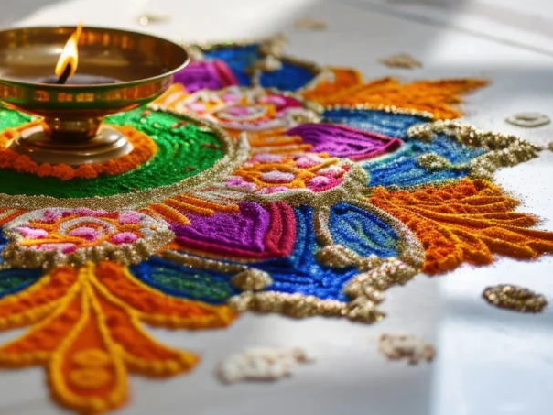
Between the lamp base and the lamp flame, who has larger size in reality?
The lamp base.
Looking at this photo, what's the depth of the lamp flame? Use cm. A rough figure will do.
Approx. 76 cm.
